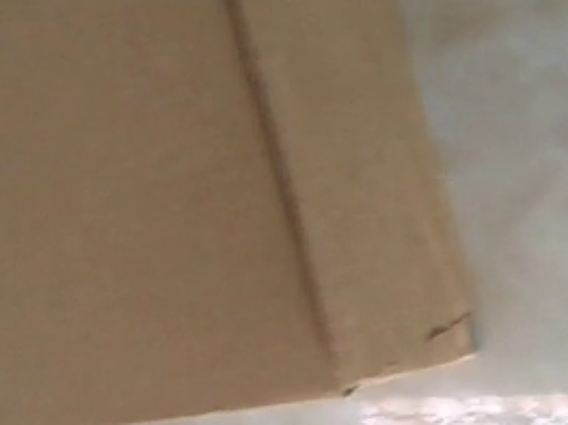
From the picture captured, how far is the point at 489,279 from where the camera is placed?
183mm

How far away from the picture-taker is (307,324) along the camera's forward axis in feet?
0.493

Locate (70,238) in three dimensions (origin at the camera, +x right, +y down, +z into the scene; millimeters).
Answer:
(-43, 6, 181)

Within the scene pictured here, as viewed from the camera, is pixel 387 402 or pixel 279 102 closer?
pixel 279 102

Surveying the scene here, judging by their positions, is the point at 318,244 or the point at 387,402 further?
the point at 387,402

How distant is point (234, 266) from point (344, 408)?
7.1 centimetres

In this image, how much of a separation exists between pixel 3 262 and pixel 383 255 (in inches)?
3.39

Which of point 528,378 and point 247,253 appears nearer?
point 247,253

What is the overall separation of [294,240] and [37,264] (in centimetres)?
6.7

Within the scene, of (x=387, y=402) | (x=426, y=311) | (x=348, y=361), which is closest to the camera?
(x=348, y=361)

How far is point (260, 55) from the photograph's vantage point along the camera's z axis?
0.149m

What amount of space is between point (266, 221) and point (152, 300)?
34mm

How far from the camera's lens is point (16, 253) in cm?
19.2

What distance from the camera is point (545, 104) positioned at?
0.170 metres

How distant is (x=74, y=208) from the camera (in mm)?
179

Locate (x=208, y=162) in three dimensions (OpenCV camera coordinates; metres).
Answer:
(-0.013, -0.008, 0.157)

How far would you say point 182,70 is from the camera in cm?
15.7

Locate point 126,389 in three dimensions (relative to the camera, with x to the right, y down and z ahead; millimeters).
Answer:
(-33, 37, 179)

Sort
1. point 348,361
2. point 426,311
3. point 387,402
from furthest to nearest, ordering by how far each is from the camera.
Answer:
1. point 387,402
2. point 426,311
3. point 348,361

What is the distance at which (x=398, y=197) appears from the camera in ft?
0.563

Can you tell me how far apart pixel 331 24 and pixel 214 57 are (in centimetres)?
2.6

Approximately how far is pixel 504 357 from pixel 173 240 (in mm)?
76

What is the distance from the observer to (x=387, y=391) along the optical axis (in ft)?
0.665
